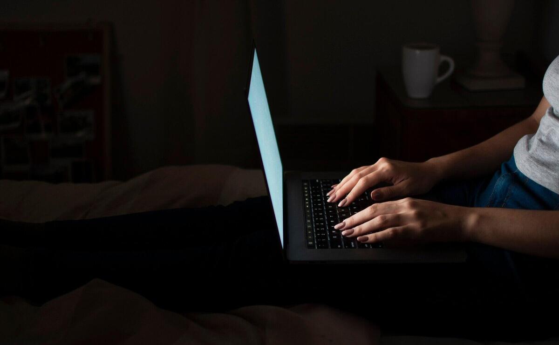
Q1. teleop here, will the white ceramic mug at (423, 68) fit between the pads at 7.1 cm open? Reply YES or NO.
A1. NO.

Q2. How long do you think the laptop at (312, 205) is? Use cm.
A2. 37 cm end to end.

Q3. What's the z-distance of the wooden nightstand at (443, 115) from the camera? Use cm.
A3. I'd say 161 cm.

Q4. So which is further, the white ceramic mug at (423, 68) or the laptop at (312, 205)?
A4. The more distant is the white ceramic mug.

